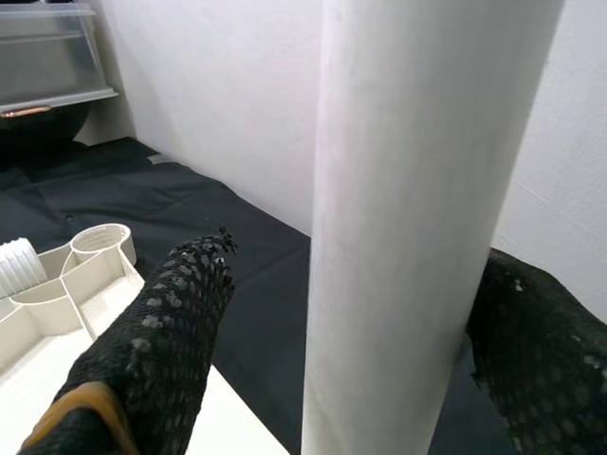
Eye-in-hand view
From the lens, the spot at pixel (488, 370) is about 7.8 cm away.
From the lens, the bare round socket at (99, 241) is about 35.1 cm away.
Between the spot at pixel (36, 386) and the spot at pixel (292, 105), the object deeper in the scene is the spot at pixel (292, 105).
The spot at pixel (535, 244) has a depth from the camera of 31.0 cm.
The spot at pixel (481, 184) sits 5.7 cm from the camera.
